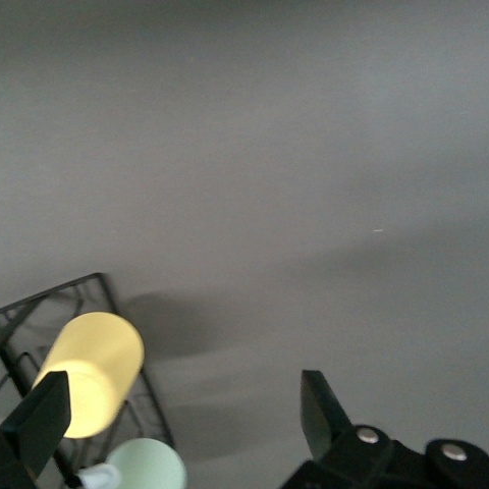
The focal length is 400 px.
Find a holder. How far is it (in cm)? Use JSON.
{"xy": [39, 311], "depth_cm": 41.2}
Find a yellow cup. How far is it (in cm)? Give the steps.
Pixel: (94, 367)
Edge pixels: (48, 354), (127, 394)
Size in the image = sqrt((127 - 48)^2 + (394 - 354)^2) = 89 px
Actual size ≈ 6.5 cm
Depth = focal length * actual size / size in the image = 400 * 6.5 / 89 = 29.2 cm
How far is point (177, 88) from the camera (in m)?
0.366
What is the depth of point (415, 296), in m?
0.427
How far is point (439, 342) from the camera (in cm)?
44.2
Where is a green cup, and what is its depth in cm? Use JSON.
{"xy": [146, 464], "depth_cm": 34.5}
